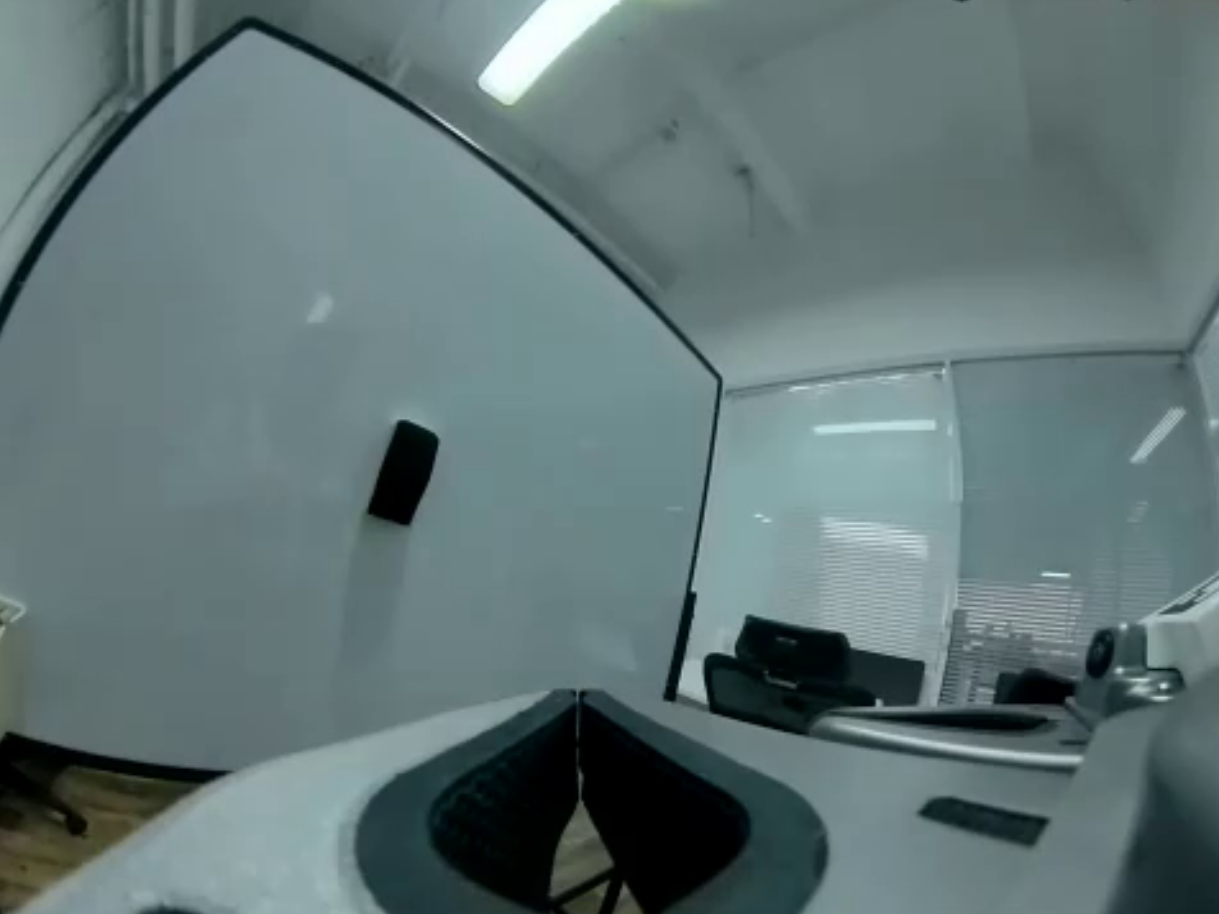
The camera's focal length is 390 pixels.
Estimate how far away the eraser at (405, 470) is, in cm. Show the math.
True size ≈ 10.8 cm
Edge pixels: (389, 520), (421, 425)
Apparent size = √((421 - 389)² + (520 - 425)²) = 100 px
Distance from the camera = focal length · true size / apparent size = 390 · 10.8 / 100 = 42.1 cm
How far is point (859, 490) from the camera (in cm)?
153.6
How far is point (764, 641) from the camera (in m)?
0.987
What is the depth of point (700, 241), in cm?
241.7
